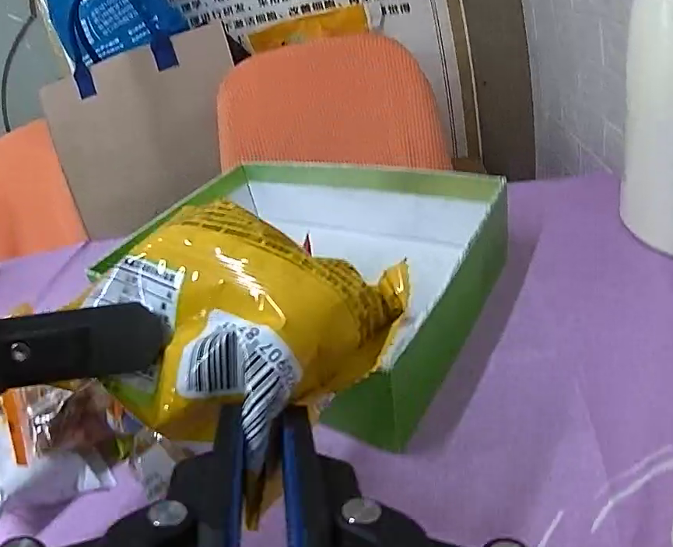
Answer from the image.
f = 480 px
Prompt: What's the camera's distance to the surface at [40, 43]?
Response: Around 100.0 cm

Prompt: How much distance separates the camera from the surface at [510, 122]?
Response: Around 104.1 cm

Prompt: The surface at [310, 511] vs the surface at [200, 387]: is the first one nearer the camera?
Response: Yep

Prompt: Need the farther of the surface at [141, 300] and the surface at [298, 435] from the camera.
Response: The surface at [141, 300]

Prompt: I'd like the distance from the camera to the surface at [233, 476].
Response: Around 8.6 cm

